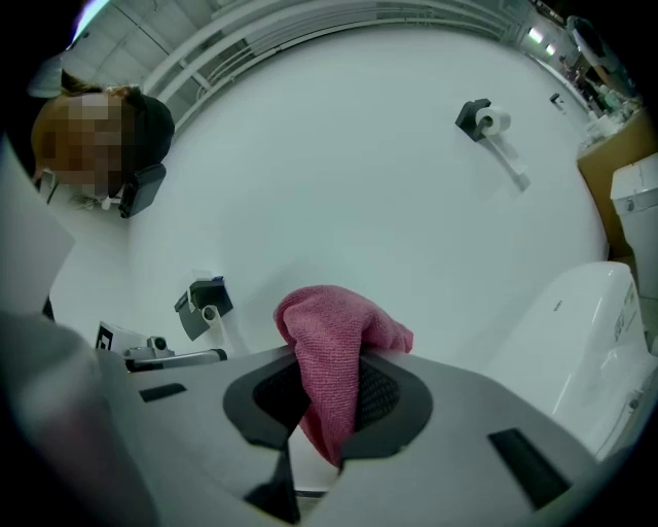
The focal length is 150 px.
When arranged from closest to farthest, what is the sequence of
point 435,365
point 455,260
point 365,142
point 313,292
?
1. point 435,365
2. point 313,292
3. point 455,260
4. point 365,142

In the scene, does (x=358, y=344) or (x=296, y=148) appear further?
(x=296, y=148)

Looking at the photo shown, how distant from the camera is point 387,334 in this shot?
97mm

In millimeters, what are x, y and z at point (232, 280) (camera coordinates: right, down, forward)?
(-307, 50, 436)

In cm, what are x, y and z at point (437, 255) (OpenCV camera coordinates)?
(25.2, -2.1, 32.7)

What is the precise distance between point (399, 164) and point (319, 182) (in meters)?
0.229

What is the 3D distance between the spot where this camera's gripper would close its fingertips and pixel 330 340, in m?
0.032

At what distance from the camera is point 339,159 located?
0.400m

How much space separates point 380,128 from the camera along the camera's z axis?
0.383 meters

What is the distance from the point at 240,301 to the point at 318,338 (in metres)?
0.444

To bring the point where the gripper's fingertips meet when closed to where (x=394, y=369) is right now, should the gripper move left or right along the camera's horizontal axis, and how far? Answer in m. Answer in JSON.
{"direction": "right", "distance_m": 0.037}

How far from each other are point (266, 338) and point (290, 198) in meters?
0.405

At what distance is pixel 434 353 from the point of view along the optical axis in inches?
12.08

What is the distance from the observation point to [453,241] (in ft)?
1.050

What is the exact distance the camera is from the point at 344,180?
390 mm

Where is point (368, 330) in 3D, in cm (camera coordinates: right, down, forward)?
(2.4, 4.3, 9.4)

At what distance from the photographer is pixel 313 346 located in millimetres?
77

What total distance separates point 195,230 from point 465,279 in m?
0.910

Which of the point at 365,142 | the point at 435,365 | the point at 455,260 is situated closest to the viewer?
the point at 435,365

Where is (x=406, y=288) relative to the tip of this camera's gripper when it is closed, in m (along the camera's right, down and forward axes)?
(0.181, 0.003, 0.230)

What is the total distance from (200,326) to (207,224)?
37.2cm

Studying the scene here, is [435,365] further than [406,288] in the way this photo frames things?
No

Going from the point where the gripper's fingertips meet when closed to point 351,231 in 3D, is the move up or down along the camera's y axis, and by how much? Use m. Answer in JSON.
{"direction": "up", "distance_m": 0.135}

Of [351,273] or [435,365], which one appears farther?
[351,273]

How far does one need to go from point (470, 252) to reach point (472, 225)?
72mm

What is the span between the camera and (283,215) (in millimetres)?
418

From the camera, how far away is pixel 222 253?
1.494 feet
